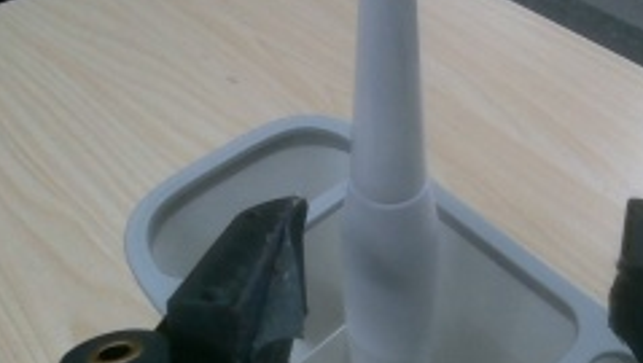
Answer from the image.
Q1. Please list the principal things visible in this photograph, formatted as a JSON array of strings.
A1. ["light grey container with a divider", "pale upright tapered shaft", "dark gripper fingers", "light wood-grain tabletop"]

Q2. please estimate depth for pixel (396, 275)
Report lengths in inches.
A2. 5.0

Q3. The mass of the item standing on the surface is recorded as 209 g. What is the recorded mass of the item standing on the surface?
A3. The recorded mass of the item is 209 g.

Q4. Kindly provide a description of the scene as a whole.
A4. A light grey, rounded container with internal divisions rests on a pale wood-grain surface, and a pale tapered shaft rises upright from it. Dark gripper fingers intrude at the lower left and the right edge of the view.

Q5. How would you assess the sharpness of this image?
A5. The image is somewhat soft and lacks fine detail.

